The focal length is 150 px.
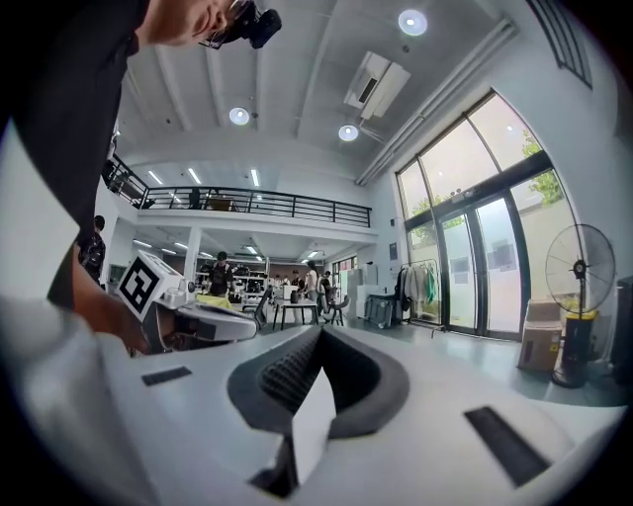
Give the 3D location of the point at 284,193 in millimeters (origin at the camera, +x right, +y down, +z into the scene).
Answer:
(-1138, -1811, 4389)

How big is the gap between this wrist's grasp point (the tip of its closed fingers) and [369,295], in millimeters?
4546

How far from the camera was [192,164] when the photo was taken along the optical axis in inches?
200.28

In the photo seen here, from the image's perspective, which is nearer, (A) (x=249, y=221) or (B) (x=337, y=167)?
(A) (x=249, y=221)

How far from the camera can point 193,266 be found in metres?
3.330

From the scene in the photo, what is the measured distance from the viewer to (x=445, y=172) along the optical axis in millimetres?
2693

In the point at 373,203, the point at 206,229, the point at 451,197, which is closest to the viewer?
the point at 451,197

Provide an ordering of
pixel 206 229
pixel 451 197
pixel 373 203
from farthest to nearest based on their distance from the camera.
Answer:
pixel 373 203 > pixel 206 229 > pixel 451 197

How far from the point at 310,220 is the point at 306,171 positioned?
225.2 centimetres

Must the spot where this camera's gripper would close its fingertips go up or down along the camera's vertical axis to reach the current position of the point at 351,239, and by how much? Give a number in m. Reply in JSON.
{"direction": "up", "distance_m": 0.425}

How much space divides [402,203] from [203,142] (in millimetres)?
7593

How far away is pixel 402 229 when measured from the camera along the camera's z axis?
392.0 cm

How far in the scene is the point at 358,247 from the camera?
231.33 inches

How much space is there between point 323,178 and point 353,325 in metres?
4.944

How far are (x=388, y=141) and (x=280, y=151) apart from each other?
12.332ft

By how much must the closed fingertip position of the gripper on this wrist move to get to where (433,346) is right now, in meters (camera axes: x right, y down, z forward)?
(1.914, 1.557, 1.825)

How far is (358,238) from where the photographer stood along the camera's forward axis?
4.645 meters

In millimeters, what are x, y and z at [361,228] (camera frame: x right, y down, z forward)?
(1281, -727, 4637)

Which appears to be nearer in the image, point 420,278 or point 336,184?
point 420,278

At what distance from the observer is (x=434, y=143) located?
2.837 metres

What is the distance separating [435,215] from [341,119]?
415.0 centimetres

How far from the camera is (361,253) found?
18.689 feet

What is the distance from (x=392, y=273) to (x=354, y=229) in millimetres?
1720

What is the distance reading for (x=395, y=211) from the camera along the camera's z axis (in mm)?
4055

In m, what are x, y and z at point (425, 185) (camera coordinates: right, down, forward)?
(2.721, -1.730, 3.251)

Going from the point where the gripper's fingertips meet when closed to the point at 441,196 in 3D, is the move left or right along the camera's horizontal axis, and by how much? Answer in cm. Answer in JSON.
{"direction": "right", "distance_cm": 284.9}

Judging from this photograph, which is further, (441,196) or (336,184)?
(336,184)
